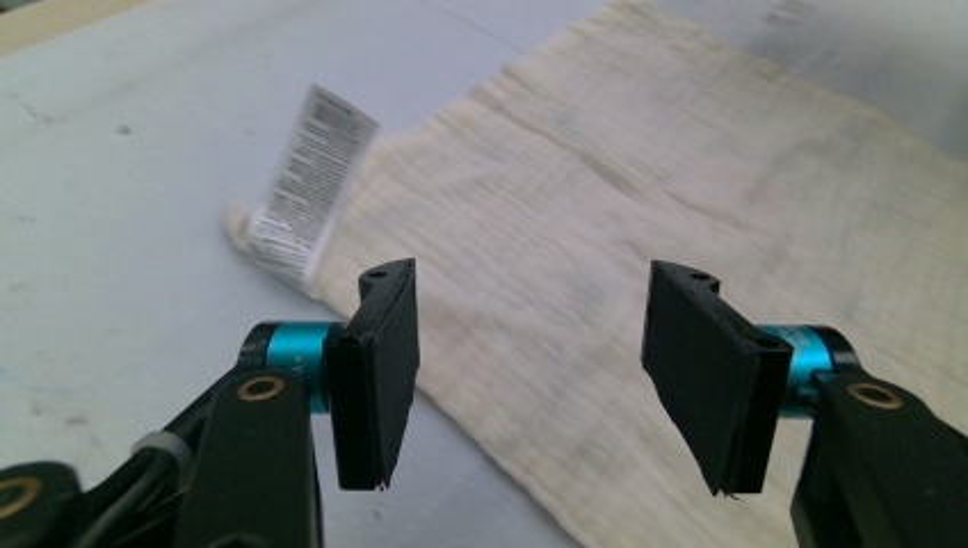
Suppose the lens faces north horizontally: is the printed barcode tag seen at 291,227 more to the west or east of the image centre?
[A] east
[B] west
B
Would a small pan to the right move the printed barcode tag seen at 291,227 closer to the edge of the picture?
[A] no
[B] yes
B
